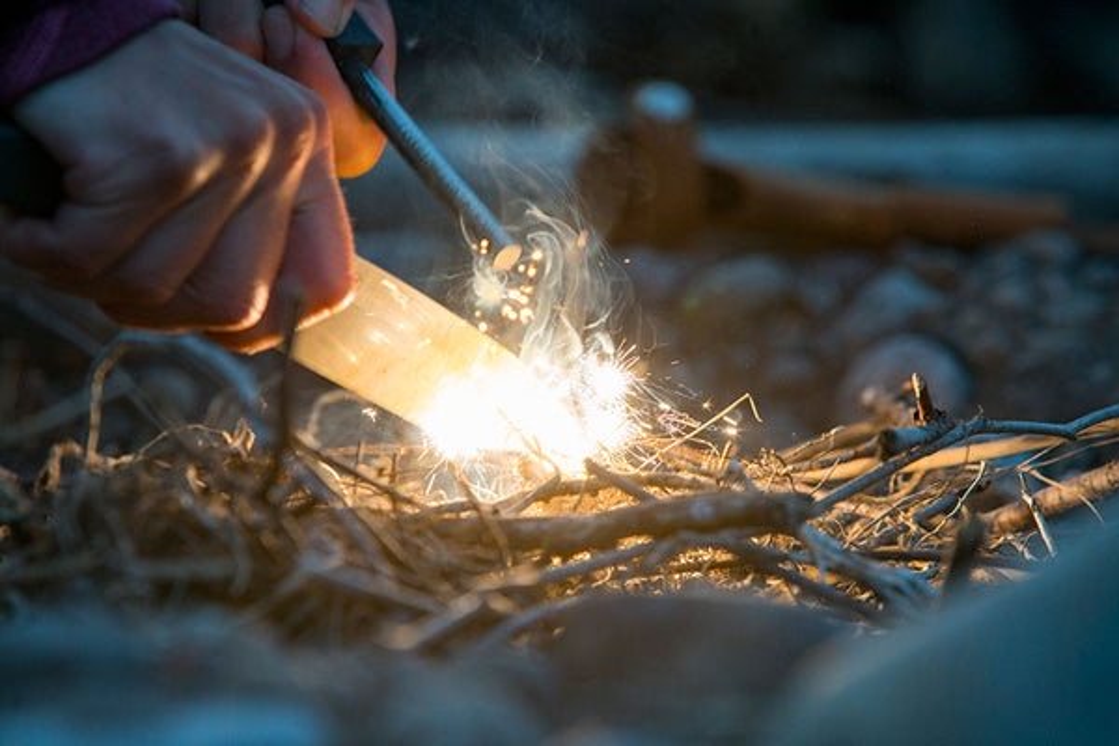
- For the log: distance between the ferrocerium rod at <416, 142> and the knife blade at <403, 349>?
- about 6 cm
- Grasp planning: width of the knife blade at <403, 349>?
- about 4 cm
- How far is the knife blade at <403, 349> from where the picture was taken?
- about 39 cm
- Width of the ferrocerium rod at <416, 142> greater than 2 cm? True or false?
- false
